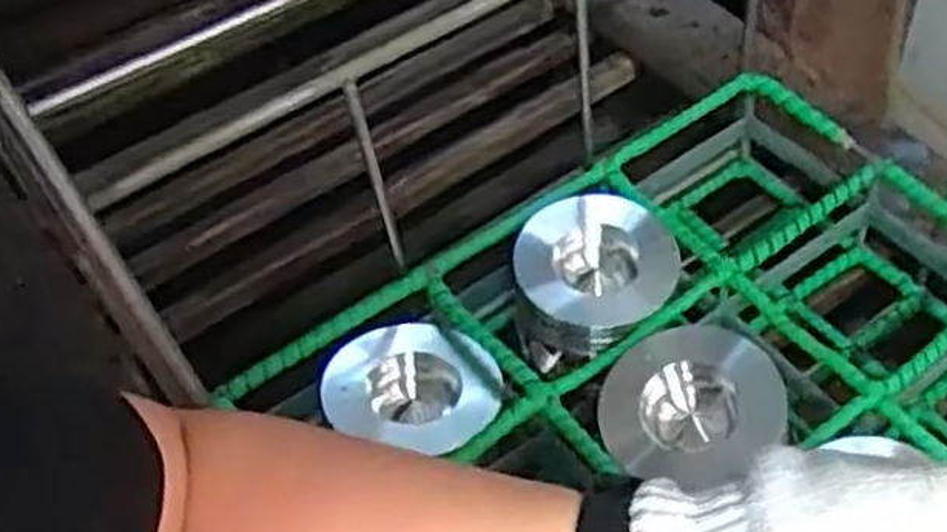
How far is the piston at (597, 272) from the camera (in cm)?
70.0
